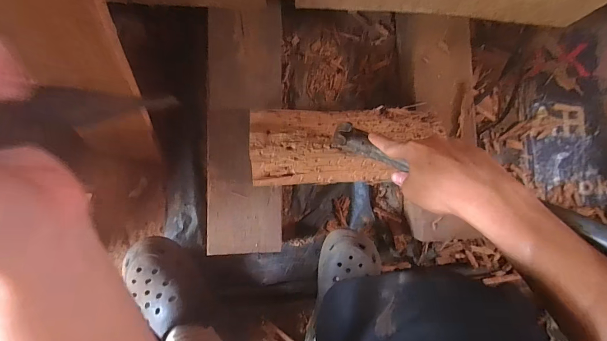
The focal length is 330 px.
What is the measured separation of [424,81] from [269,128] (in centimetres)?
29.5

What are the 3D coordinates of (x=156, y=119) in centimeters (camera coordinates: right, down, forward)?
(-25.5, -9.0, 57.0)

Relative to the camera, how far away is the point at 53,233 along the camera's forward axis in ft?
0.479

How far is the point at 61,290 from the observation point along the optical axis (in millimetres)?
150

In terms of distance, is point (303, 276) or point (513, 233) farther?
point (303, 276)

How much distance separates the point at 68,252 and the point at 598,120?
896mm

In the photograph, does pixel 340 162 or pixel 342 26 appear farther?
pixel 342 26

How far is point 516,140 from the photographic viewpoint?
2.156ft

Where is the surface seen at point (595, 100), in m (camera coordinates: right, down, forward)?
(0.617, -0.148, 0.664)

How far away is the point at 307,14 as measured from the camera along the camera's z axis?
23.42 inches

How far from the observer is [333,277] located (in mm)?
519

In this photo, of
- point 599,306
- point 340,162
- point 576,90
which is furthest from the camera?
point 576,90

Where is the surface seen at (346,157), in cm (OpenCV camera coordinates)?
(6.4, -2.0, 47.7)

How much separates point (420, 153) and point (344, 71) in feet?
1.141

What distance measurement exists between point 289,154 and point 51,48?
0.288 m

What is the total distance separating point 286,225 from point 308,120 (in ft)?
0.670

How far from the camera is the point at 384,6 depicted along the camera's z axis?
532 mm

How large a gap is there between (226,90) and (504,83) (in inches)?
21.86

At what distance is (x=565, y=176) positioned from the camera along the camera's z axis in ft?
2.181

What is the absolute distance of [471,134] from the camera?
565 mm

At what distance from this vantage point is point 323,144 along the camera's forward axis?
1.535 feet

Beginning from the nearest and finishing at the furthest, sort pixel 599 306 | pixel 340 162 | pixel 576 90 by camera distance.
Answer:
pixel 599 306 < pixel 340 162 < pixel 576 90

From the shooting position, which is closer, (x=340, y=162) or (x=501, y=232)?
(x=501, y=232)
